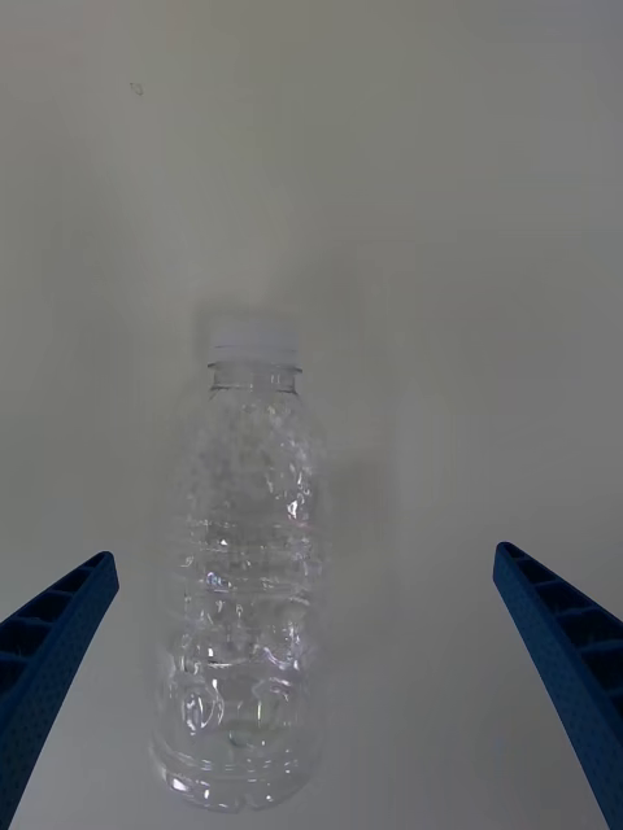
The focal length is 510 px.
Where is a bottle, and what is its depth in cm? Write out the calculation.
Pixel: (269, 586)
Opposite edges: (167, 560), (324, 571)
Span in pixels = sqrt((324 - 167)**2 + (571 - 560)**2) = 157 px
True span ~ 6.4 cm
Distance from the camera = focal length * true span / span in pixels = 510 * 6.4 / 157 = 20.8 cm
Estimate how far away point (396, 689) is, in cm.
21.3
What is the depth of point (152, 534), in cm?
20.5
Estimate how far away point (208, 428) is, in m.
0.209
